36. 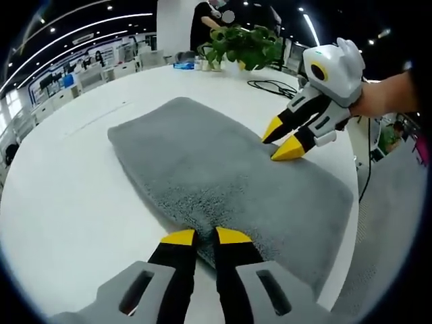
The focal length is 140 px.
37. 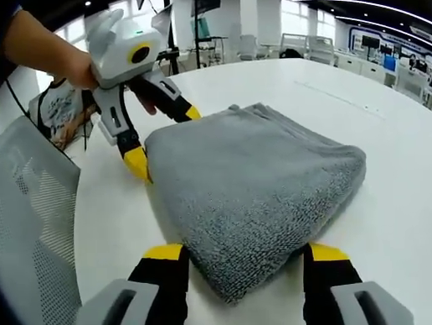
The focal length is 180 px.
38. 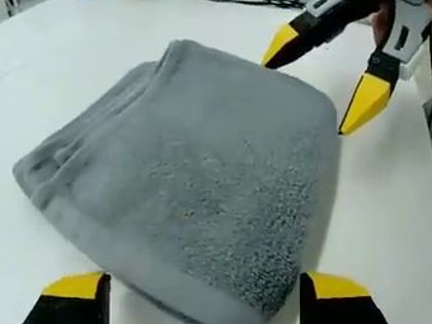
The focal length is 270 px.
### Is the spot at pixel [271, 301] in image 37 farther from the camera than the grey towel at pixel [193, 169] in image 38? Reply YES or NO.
NO

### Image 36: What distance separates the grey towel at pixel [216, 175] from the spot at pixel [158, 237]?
90 mm

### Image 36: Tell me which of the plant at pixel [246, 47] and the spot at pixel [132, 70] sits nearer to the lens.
the plant at pixel [246, 47]

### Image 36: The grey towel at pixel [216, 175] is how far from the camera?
156 mm

